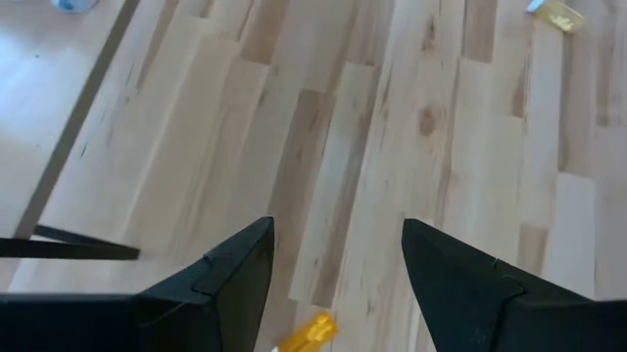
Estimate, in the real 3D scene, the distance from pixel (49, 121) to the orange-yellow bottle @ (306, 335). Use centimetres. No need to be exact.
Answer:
27cm
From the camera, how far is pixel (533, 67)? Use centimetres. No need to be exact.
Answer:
39cm
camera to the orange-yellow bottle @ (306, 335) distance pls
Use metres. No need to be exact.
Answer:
0.30m
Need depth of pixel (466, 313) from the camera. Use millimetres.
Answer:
70mm
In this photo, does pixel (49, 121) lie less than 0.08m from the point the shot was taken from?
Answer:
no
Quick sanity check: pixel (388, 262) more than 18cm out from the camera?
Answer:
yes
